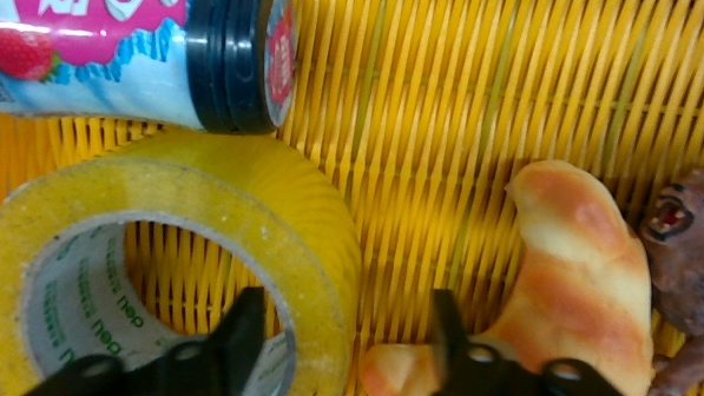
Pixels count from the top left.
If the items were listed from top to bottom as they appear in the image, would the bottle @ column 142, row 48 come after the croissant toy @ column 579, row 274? no
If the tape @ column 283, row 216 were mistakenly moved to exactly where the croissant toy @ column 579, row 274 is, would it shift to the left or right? right
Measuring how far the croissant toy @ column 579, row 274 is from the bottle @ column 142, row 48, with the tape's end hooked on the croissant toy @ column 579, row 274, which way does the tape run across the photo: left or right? left
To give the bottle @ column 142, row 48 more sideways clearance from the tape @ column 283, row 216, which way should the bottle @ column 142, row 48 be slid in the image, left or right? left
